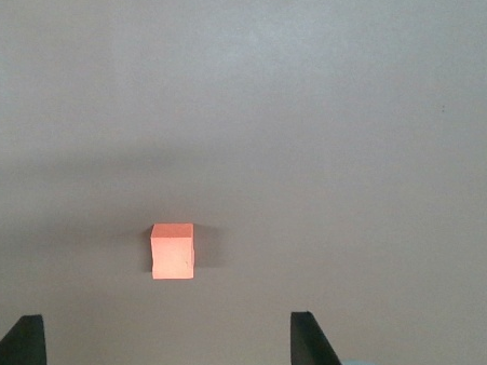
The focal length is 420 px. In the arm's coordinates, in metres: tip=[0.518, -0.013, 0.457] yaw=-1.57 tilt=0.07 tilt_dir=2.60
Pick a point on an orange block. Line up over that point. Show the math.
Orange block: at (173, 251)
Spot straight below the gripper: (197, 151)
Gap right in the picture: about -0.035 m
Gap up in the picture: about -0.136 m
Picture right, in the arm's axes = (cos(yaw), sin(yaw)) = (cos(-1.57), sin(-1.57)) = (0.001, -1.000)
Picture up, in the arm's axes = (-sin(yaw), cos(yaw)) = (1.000, 0.001)
Move = gap right * picture right + gap up * picture up = -0.035 * (0.001, -1.000) + (-0.136) * (1.000, 0.001) = (-0.136, 0.035) m
New position = tip + move = (0.518, -0.013) + (-0.136, 0.035) = (0.382, 0.022) m
Distance to move = sqrt((-0.136)^2 + 0.035^2) = 0.140 m
Lined up to begin with (within 0.02 m)? 0.140 >= 0.02, so no
